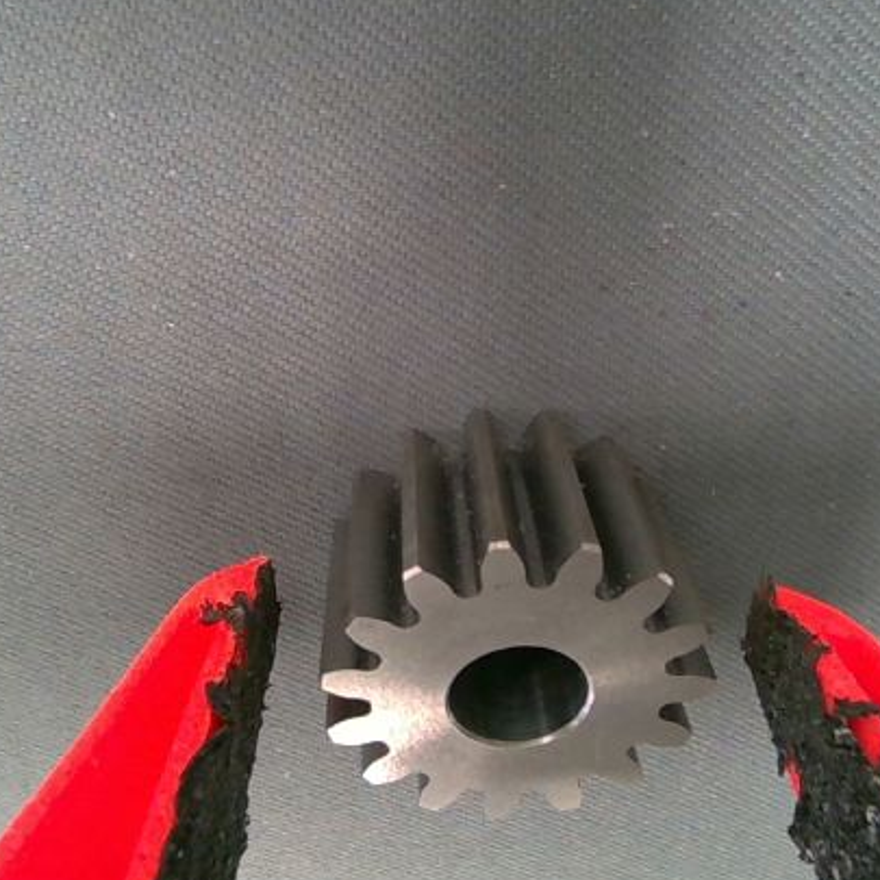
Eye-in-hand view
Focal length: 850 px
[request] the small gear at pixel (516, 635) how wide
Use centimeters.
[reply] 3.8 cm
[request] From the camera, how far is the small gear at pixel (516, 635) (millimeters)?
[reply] 82 mm
